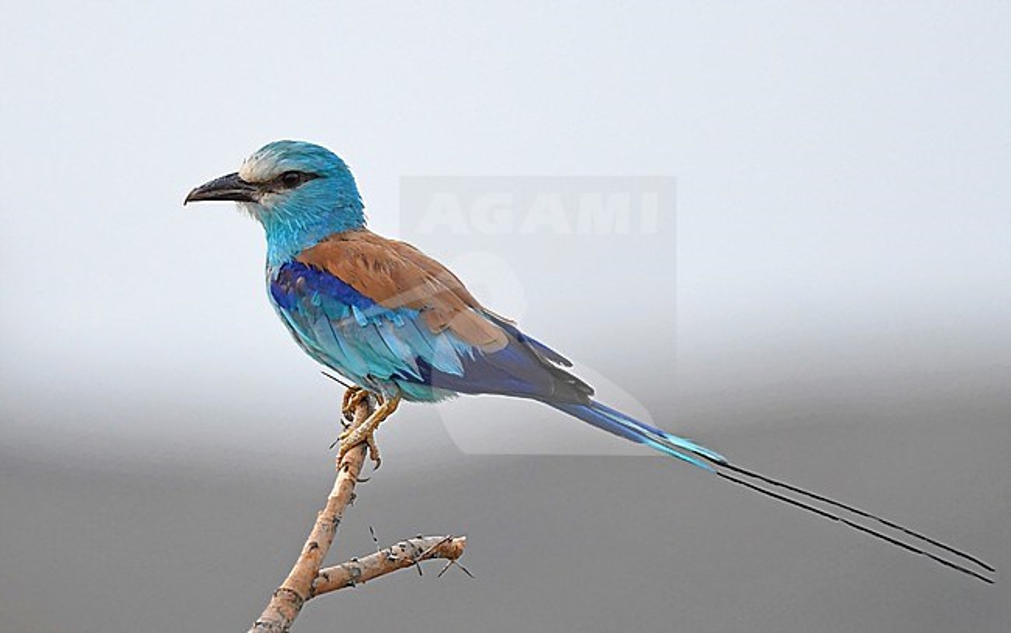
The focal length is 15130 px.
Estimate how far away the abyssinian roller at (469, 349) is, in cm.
697.2
